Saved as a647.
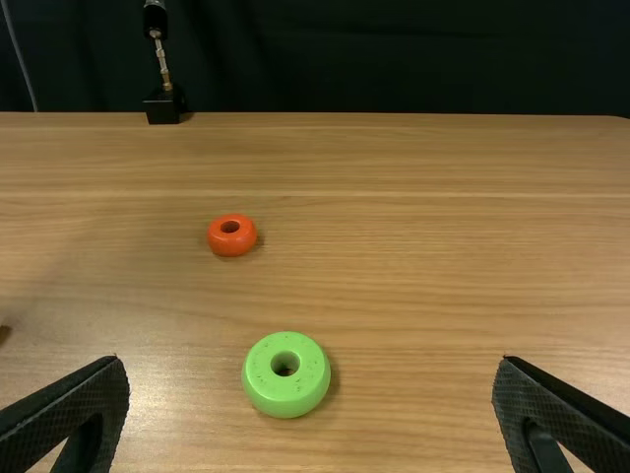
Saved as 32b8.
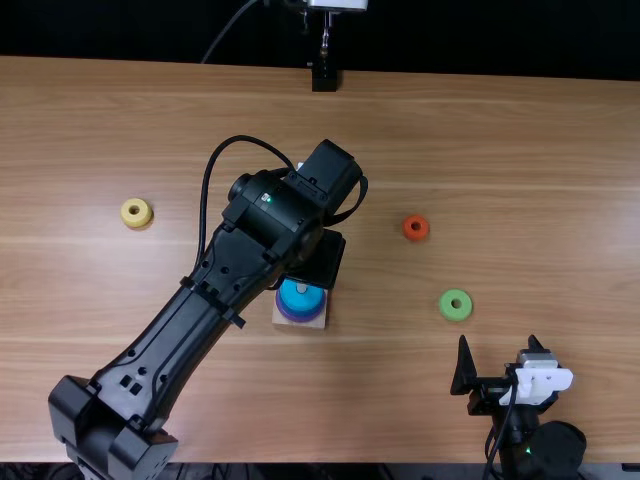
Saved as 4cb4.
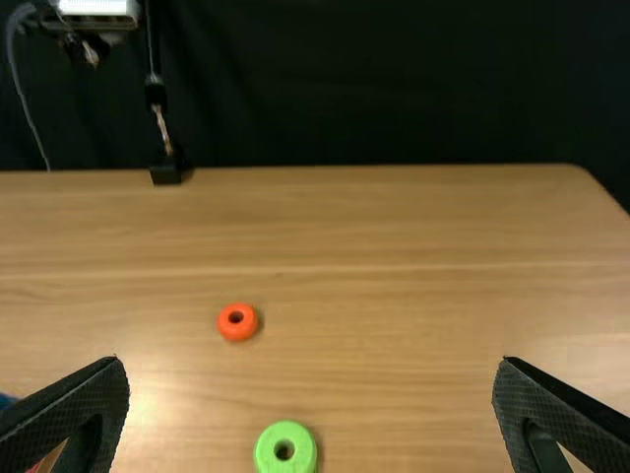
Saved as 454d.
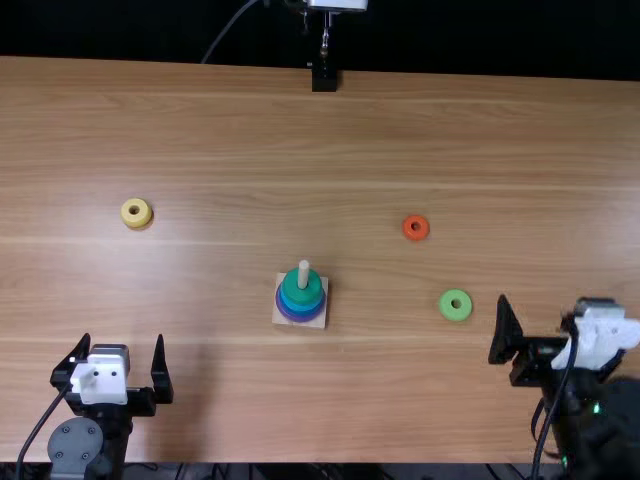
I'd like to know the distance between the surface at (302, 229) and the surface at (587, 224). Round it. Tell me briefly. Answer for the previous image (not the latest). About 41 centimeters, straight-line.
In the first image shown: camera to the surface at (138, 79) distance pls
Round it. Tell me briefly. 67 centimeters, roughly.
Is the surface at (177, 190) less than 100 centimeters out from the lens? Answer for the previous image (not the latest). Yes.
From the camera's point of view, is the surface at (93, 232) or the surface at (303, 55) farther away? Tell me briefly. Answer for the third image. Farther: the surface at (303, 55)
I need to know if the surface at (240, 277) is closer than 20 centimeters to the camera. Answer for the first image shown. No.
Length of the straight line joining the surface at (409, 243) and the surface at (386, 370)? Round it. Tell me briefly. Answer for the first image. The distance is about 13 centimeters.
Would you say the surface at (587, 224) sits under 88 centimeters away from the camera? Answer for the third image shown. Yes.
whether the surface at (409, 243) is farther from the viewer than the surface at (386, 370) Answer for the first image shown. Yes.
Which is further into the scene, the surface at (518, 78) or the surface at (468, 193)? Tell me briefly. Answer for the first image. It would be the surface at (518, 78).
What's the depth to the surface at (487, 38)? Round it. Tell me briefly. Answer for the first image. Depth: 60 centimeters.
